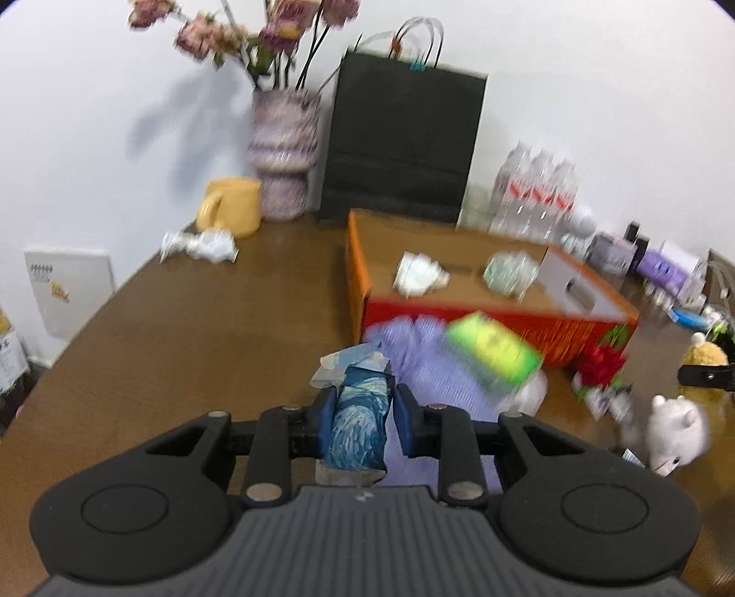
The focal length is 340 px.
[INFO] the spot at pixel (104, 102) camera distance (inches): 20
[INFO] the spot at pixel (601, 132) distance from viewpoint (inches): 24
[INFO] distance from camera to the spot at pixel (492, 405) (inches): 8
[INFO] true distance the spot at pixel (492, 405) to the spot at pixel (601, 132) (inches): 31
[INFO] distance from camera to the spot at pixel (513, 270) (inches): 17
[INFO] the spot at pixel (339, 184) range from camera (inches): 22
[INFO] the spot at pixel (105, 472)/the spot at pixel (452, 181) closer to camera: spot at pixel (105, 472)
